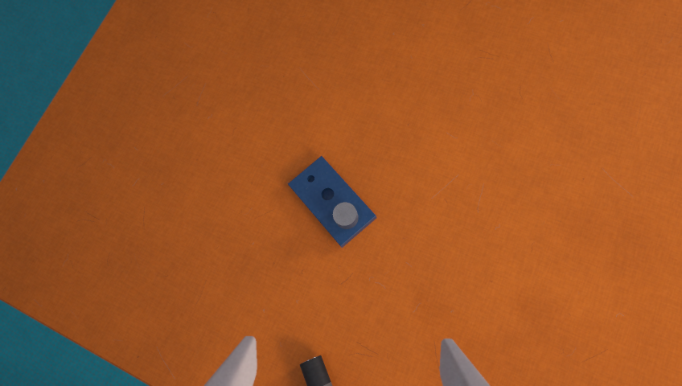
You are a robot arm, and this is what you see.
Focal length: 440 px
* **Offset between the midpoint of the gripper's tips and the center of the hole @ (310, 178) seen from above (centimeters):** 15 centimeters
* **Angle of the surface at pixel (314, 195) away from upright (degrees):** 90 degrees
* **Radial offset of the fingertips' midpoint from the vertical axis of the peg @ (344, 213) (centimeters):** 10 centimeters
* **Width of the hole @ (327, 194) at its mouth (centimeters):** 1 centimeter
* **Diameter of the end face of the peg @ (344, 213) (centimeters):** 2 centimeters
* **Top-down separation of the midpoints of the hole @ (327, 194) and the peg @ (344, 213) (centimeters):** 3 centimeters
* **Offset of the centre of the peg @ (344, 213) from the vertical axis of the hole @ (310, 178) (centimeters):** 5 centimeters
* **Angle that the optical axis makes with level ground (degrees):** 72 degrees
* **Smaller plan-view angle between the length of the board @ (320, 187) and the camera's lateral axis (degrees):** 50 degrees
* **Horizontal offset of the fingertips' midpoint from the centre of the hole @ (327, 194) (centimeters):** 13 centimeters
